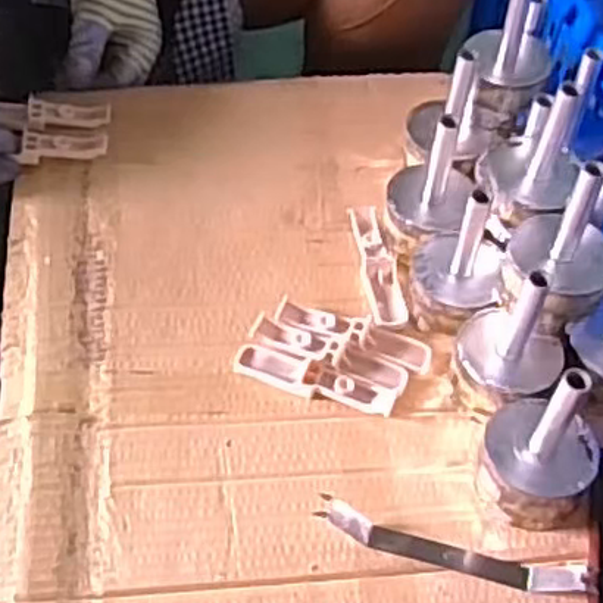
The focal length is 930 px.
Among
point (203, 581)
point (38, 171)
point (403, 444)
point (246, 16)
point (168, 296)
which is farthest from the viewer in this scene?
point (246, 16)

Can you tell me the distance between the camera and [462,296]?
58.5 cm

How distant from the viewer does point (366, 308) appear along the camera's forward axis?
2.001ft

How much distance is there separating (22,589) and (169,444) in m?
0.113

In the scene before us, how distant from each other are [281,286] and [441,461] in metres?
0.161

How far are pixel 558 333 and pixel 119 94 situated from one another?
38.3cm

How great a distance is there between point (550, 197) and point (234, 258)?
21.0 cm

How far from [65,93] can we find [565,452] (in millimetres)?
453

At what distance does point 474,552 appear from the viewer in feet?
1.668

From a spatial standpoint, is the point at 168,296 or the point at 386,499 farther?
the point at 168,296

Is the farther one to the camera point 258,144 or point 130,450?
point 258,144

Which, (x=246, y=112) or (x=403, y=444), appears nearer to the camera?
(x=403, y=444)

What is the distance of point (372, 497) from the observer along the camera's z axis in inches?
20.78

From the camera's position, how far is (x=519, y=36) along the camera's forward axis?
25.36 inches

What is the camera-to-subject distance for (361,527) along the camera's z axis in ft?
1.667

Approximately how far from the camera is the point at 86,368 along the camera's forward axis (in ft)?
1.864

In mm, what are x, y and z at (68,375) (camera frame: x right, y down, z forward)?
(-141, 45, 564)

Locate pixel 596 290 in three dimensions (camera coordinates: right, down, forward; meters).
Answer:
(0.168, -0.006, 0.534)

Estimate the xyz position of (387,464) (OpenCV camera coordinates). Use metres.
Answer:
(0.050, 0.095, 0.544)

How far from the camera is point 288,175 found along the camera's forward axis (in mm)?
689

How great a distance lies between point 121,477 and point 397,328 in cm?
19.7

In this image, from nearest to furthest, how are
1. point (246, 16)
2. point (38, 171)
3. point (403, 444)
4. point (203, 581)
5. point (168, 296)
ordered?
point (203, 581) < point (403, 444) < point (168, 296) < point (38, 171) < point (246, 16)

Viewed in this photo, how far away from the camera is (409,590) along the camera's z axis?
496 mm
